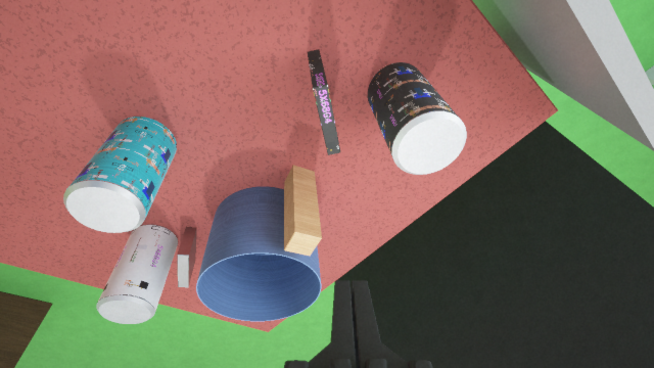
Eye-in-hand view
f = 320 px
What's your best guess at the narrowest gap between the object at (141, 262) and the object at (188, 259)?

1.0 centimeters.

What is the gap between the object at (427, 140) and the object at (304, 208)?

11.5 centimeters.

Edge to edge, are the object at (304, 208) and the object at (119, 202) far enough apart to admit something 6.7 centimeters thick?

Yes.

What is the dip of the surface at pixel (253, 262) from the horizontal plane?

88 deg.

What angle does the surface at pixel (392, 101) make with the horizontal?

90 deg.

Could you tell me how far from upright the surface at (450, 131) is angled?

90 deg.

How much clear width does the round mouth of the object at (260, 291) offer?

15.2 centimeters.

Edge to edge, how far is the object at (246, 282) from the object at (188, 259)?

2.6 centimeters.

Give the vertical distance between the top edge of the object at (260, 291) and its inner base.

11.3 centimeters.

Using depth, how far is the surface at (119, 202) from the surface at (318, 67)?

21.7 centimeters.

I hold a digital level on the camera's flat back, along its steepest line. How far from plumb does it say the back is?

50 deg.

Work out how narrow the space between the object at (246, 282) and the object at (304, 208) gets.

1.1 centimeters.

